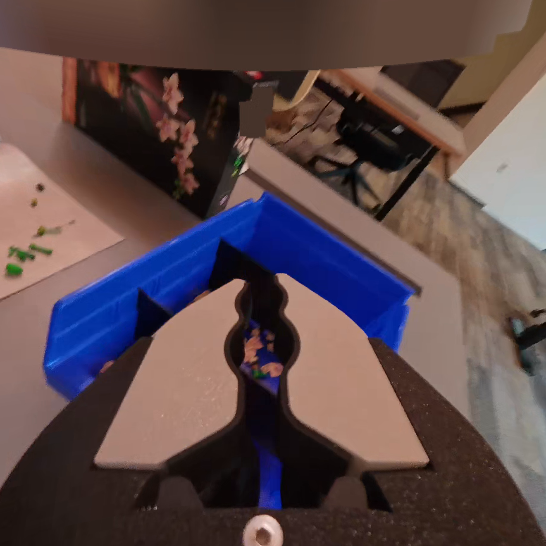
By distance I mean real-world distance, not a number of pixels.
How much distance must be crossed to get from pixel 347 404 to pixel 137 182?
1.599 feet

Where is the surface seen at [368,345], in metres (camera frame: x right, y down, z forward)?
(0.026, 0.020, 0.091)

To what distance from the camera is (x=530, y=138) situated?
394.0cm

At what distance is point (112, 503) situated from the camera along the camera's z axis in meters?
0.052

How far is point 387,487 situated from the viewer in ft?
0.185

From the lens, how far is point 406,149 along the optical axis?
5.699ft

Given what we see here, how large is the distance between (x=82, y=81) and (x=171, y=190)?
17.4 cm

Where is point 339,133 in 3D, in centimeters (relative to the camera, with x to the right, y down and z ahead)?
(41.6, -86.7, 222.3)

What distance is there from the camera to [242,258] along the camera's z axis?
35.5 cm

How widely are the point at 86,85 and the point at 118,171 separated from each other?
0.109 m

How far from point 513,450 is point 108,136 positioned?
1.980 m

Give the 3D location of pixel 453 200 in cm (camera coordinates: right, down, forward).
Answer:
(208.6, -81.2, 402.3)

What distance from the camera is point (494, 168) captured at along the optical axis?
4188 millimetres

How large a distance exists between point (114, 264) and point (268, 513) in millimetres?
365

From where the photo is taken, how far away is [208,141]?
1.397 feet

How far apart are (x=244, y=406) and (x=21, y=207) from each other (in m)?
0.406

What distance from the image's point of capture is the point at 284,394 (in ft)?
0.244

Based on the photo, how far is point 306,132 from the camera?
3293mm
